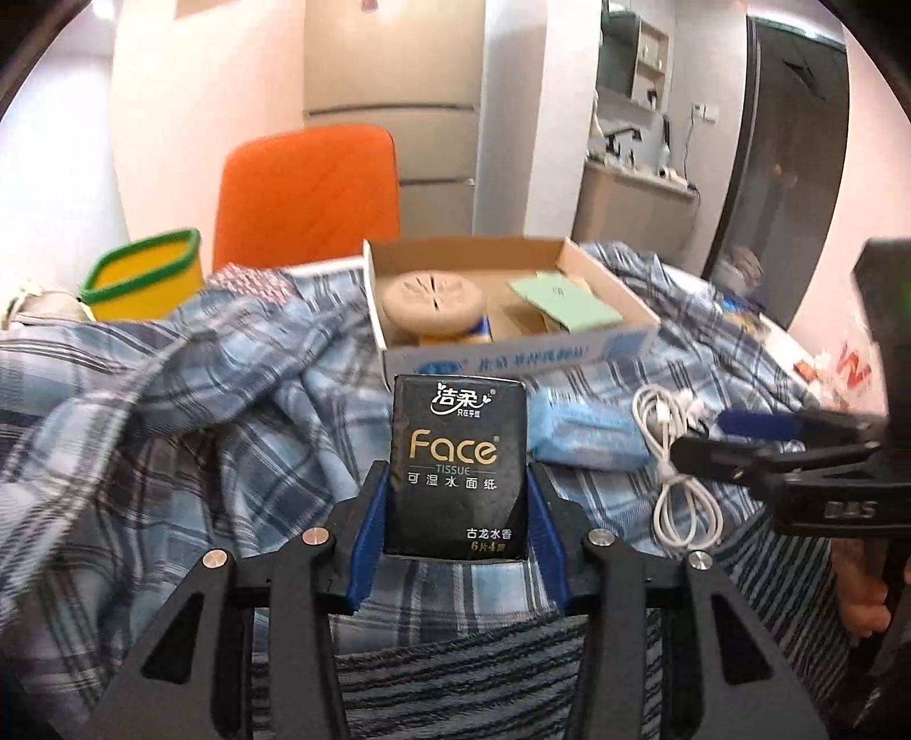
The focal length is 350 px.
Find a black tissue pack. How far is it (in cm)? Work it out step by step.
Pixel: (456, 467)
Edge pixels: (390, 464), (525, 471)
Size in the image = √((525 - 390)² + (471 - 464)²) = 135 px
True size ≈ 4.4 cm
Distance from the camera = focal length · true size / size in the image = 350 · 4.4 / 135 = 11.4 cm
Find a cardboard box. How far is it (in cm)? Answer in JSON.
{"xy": [501, 352], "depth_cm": 23.9}
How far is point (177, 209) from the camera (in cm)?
101.2
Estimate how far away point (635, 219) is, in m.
1.336
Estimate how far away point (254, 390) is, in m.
0.180
